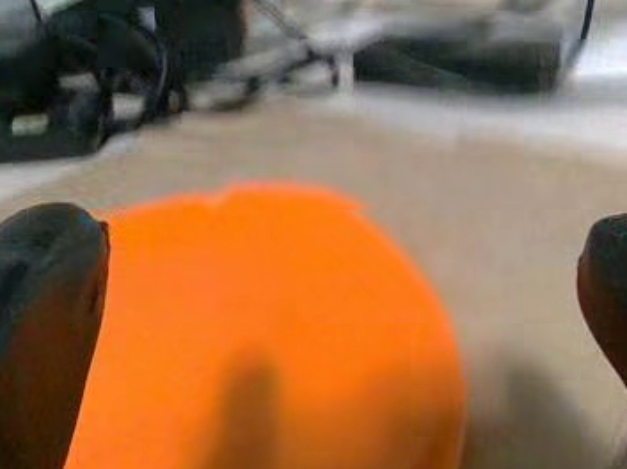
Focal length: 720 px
Q: Depth reading at the surface at x=402, y=338? Round it.
A: 0.23 meters
Q: Does the surface at x=18, y=98 or the surface at x=501, y=262 sit farther from the camera?
A: the surface at x=18, y=98
Q: Find the depth of the surface at x=86, y=231. Round it.
A: 0.09 meters
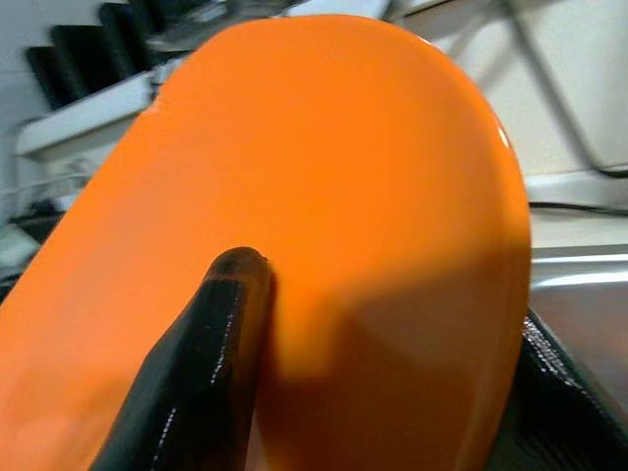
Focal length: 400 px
Q: Depth reading at the surface at x=13, y=153? Round it.
A: 0.66 meters
Q: Does the surface at x=476, y=296 or the surface at x=239, y=206 sit farther from the camera?
A: the surface at x=239, y=206
Q: Find the depth of the surface at x=514, y=190. Round it.
A: 0.06 meters
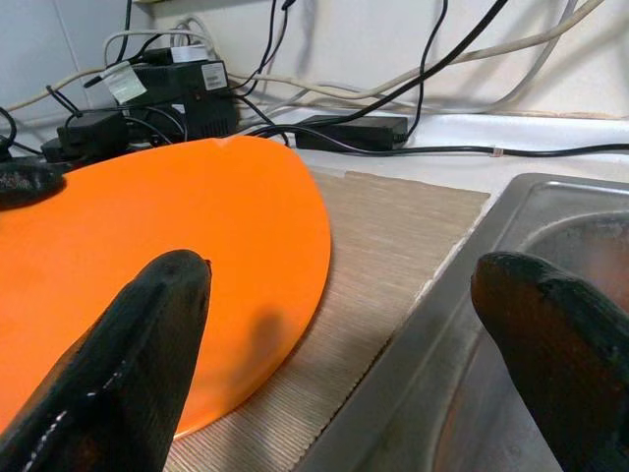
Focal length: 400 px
Q: Depth reading at the surface at x=392, y=143? Round it.
A: 0.44 meters
Q: Does the surface at x=306, y=94 or the surface at x=567, y=53 sit farther from the camera?
A: the surface at x=306, y=94
Q: Find the depth of the surface at x=490, y=65. Round it.
A: 0.40 meters
